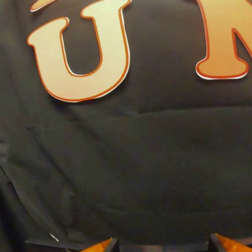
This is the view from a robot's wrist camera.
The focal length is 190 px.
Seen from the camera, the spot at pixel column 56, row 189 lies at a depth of 63.7 cm.
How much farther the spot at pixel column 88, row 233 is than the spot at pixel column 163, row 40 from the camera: 30.2 cm.
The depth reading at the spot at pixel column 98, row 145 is 52.7 cm.
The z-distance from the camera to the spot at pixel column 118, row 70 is 43.1 cm.
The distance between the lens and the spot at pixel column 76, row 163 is 57.5 cm.
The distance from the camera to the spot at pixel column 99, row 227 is 65.2 cm.
